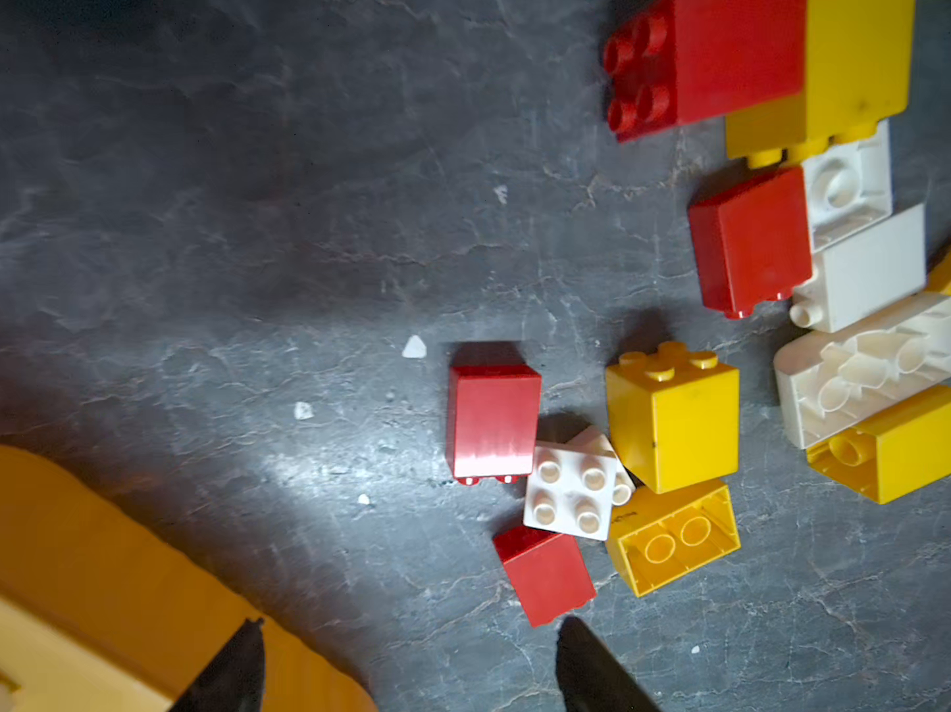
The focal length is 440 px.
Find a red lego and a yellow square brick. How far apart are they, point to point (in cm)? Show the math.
Red lego: at (703, 58), depth ≈ 12.3 cm
Yellow square brick: at (672, 392), depth ≈ 15.2 cm
Gap across the image ≈ 8.7 cm
Depth gap = 15.2 − 12.3 = 2.9 cm
Straight-line distance = √(gap across the image² + depth gap²) = √(8.7² + 2.9²) = 9.2 cm
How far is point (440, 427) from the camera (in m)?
0.180
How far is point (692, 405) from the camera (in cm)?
15.4
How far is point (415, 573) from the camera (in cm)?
19.9
